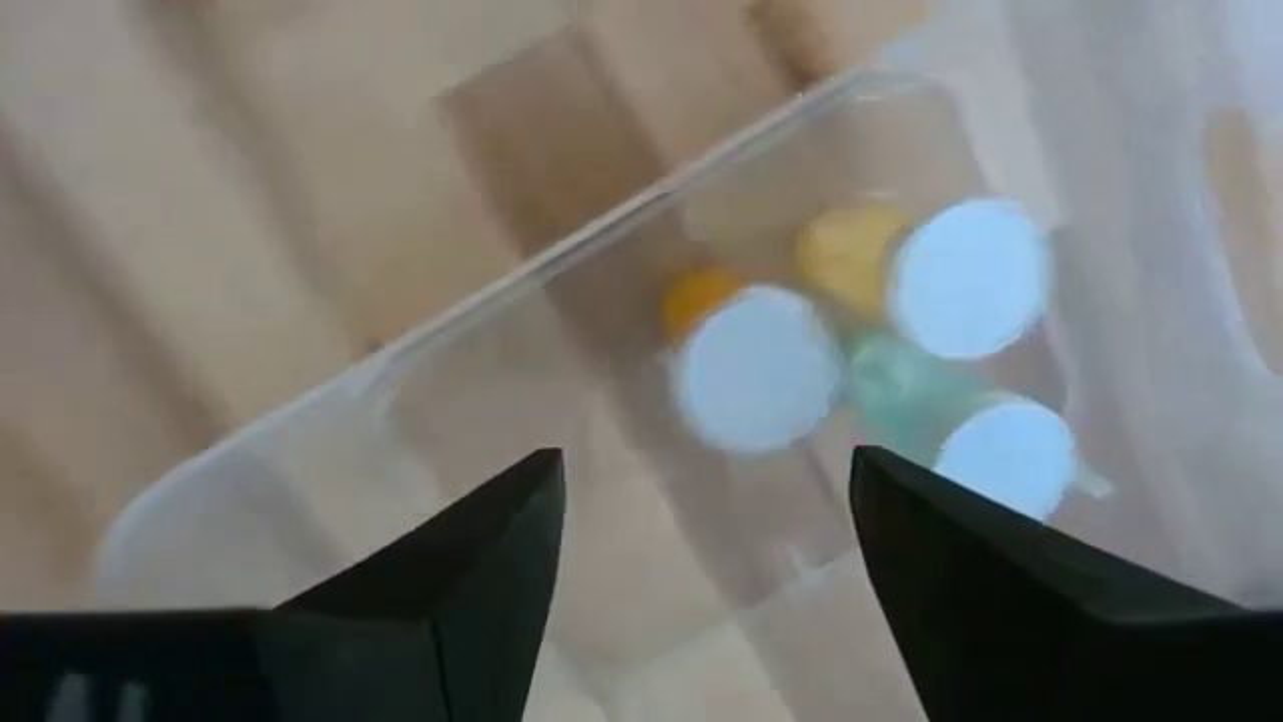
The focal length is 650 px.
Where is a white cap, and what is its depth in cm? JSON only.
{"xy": [758, 368], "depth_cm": 10.8}
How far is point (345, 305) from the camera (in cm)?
16.4
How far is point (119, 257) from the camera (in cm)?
15.6
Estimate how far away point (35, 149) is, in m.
0.15
